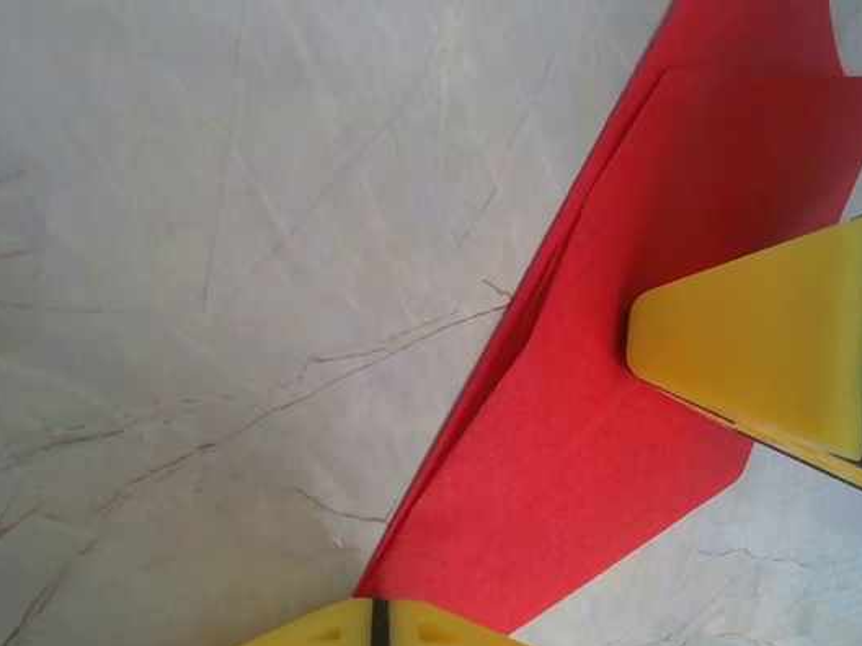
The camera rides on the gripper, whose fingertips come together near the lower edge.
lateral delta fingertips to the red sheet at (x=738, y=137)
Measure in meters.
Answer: The sideways correction needed to align the end effector with the red sheet at (x=738, y=137) is 0.075 meters to the right.
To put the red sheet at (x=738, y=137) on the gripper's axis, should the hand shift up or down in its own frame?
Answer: For pointing at the red sheet at (x=738, y=137), the required vertical shift in the tool frame is up.
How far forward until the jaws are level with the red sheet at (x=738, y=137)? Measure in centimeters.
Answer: In the pointing direction, the distance still to close between the jaws and the red sheet at (x=738, y=137) is 7.5 centimeters.
